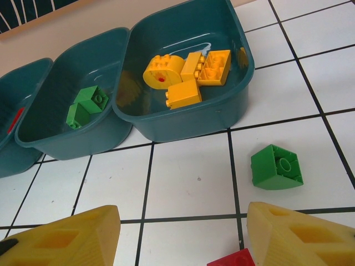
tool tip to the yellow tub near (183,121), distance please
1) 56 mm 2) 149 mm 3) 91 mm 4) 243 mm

2

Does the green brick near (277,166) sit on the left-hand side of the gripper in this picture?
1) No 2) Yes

1

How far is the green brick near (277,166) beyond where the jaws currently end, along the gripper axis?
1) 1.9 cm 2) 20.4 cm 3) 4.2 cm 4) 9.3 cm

4

